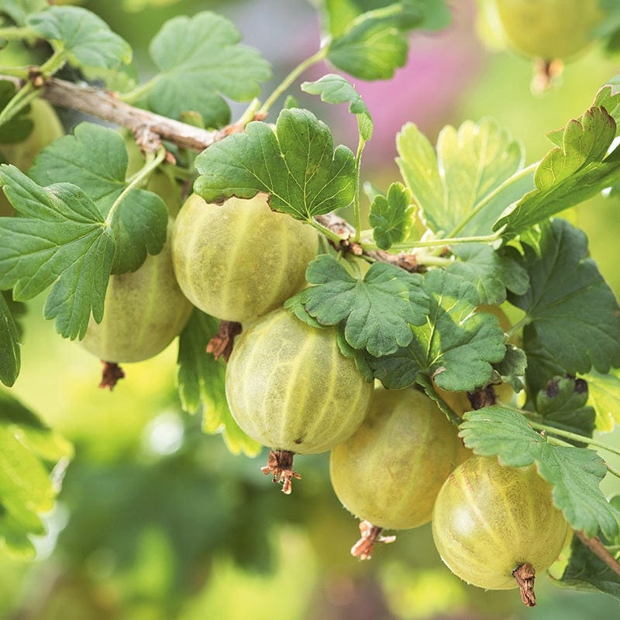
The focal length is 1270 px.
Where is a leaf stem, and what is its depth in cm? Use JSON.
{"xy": [494, 195], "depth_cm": 18.8}
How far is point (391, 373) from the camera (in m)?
0.171
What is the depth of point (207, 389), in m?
0.206
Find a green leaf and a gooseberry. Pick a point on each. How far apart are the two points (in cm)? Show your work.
Green leaf: at (280, 166), depth ≈ 16.8 cm
Gooseberry: at (294, 387), depth ≈ 16.7 cm
Offset in the image plane ≈ 2.9 cm
Depth offset = 16.8 − 16.7 = 0.1 cm
Straight-line distance = √(offset in the image plane² + depth offset²) = √(2.9² + 0.1²) = 2.9 cm
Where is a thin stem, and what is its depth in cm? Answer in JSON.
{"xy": [448, 241], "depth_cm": 18.2}
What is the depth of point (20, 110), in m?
0.200
